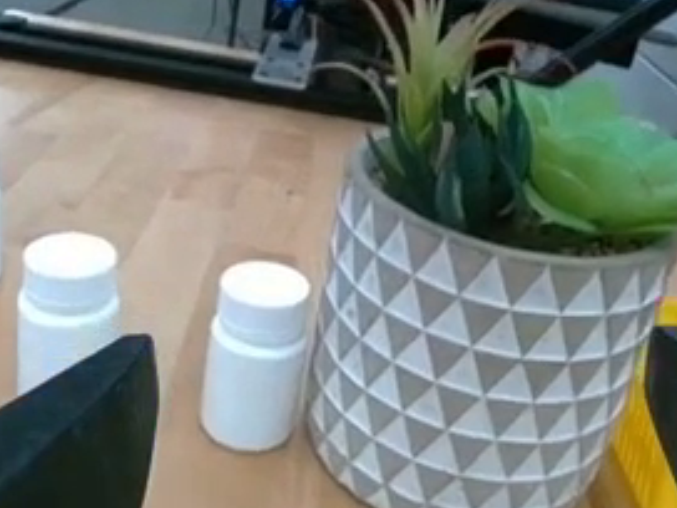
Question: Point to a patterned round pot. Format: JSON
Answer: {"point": [479, 379]}

